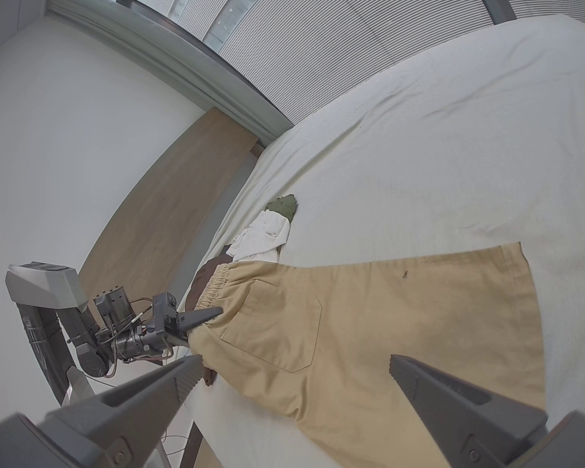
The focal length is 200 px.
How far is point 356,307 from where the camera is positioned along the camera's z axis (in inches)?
9.85

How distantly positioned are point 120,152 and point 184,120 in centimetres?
46.5

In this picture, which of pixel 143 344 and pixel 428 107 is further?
pixel 428 107

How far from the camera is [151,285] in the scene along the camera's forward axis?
0.79 metres

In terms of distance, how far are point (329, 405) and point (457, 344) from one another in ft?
0.53

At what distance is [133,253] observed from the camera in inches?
30.68

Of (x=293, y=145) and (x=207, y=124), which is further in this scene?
(x=207, y=124)

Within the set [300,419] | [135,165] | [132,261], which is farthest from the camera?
[135,165]

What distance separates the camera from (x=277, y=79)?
1098 mm

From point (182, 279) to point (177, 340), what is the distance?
29.06 inches

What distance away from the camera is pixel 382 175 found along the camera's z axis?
14.33 inches

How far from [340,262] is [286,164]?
0.61m

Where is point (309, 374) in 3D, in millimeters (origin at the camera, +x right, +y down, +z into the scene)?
(22, 186, 231)

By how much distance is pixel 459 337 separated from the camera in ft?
0.47

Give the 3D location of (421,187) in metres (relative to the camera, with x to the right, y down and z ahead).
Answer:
(0.198, -0.076, 0.280)

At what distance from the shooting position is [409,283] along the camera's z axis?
21.8 centimetres

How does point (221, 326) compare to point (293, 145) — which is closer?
point (221, 326)

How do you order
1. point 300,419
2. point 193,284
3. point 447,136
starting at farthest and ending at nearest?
point 193,284, point 447,136, point 300,419

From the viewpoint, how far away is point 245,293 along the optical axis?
0.31 metres

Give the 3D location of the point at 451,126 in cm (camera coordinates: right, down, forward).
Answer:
(29.1, -20.7, 29.4)

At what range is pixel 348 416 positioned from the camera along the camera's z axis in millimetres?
166

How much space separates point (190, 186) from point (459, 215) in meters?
1.13

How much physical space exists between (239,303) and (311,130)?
83.0cm
